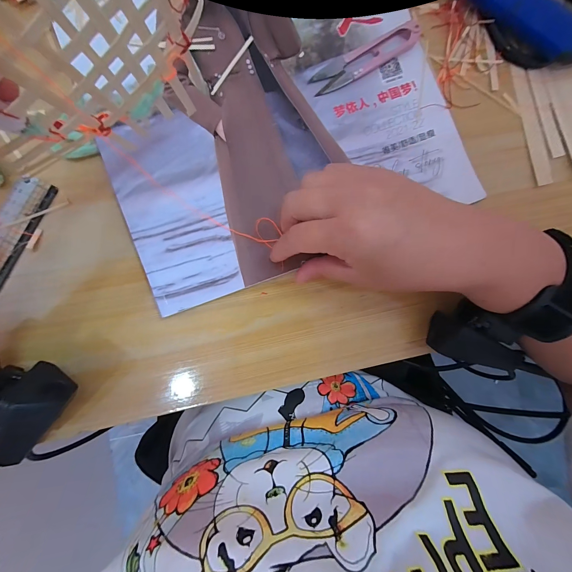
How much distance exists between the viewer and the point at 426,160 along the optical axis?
0.780ft

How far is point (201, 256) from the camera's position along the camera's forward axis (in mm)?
222

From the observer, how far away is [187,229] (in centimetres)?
22.1

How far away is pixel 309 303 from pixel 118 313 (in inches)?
6.14

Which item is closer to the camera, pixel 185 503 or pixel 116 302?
pixel 185 503

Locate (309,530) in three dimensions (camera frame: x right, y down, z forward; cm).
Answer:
(1.2, 12.5, 14.0)

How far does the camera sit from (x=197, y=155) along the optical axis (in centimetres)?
22.5

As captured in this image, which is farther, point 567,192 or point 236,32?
point 567,192

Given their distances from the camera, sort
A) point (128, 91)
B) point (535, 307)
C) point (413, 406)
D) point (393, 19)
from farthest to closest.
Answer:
point (393, 19)
point (413, 406)
point (535, 307)
point (128, 91)

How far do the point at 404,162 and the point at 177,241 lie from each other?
20.3 centimetres

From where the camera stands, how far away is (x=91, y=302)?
0.22m

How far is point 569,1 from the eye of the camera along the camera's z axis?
25.1 cm

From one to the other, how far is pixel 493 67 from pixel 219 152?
0.854 feet

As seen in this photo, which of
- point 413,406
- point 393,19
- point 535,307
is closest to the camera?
point 535,307

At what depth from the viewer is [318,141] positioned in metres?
0.23

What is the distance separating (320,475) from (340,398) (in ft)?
0.27

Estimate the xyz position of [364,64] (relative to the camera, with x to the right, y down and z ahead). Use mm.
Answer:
(67, -189, 234)

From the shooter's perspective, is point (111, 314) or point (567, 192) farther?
point (567, 192)

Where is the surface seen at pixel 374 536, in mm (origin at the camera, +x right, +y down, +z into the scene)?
(43, 121, 133)

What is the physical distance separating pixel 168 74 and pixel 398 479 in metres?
0.27

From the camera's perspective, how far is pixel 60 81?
122 mm

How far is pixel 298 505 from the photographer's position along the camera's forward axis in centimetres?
15.6

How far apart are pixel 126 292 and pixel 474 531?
0.887ft
